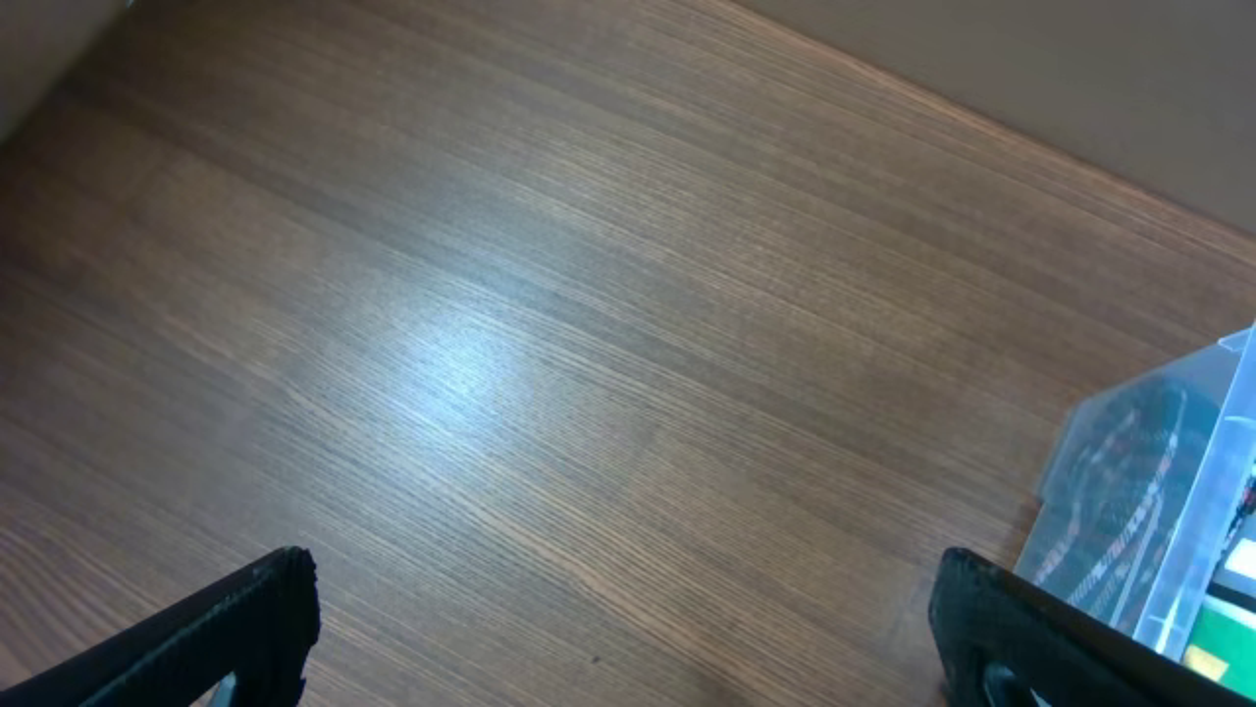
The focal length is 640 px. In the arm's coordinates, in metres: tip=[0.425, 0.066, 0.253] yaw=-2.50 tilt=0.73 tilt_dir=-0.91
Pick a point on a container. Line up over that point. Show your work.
Container: pixel (1149, 468)
Going straight down, the gripper lands at: (633, 548)
Offset right in the image ≈ 0.220 m
Offset up in the image ≈ 0.037 m
Image right, in the arm's axes = (cos(yaw), sin(yaw)) = (cos(-2.50), sin(-2.50)) = (-0.801, -0.598)
Image up, in the arm's axes = (-sin(yaw), cos(yaw)) = (0.598, -0.801)
Move = offset right × image right + offset up × image up = 0.220 × (-0.801, -0.598) + 0.037 × (0.598, -0.801) = (-0.154, -0.161) m
Goal = tip + move = (0.425, 0.066) + (-0.154, -0.161) = (0.271, -0.095) m
Distance to move = √((-0.154)² + (-0.161)²) = 0.223 m
Lined up already (within 0.02 m)? 0.223 ≥ 0.02, so no
